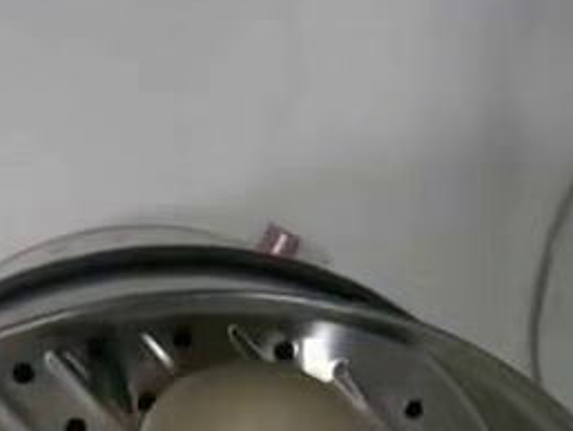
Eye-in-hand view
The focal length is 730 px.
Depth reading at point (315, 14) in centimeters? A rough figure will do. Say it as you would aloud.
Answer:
Thirty-nine centimetres
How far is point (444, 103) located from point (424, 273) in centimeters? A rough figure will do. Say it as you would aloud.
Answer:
Nine centimetres
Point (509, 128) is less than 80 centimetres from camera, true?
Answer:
Yes
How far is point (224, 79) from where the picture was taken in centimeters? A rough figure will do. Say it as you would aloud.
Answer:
Thirty-eight centimetres
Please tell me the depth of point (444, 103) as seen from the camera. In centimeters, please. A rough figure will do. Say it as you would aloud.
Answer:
Forty-two centimetres
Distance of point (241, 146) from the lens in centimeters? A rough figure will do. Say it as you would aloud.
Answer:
Thirty-eight centimetres
